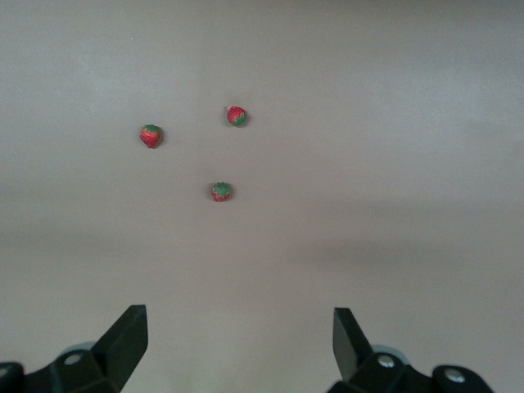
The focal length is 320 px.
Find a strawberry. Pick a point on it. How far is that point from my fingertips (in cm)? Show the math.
Where the fingertips would meet: pixel (243, 313), depth ≈ 16.4 cm
Strawberry: pixel (150, 133), depth ≈ 52.0 cm
Ahead = object depth - fingertip depth = 52.0 - 16.4 = 35.6 cm
Right of the fingertips ≈ -17.7 cm
Down from the fingertips ≈ -16.6 cm
Distance = sqrt(ahead^2 + right^2 + down^2) = sqrt(35.6^2 + (-17.7)^2 + (-16.6)^2) = 43.1 cm
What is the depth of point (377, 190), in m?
0.579
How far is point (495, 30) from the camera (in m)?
0.523
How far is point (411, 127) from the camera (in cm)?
55.5
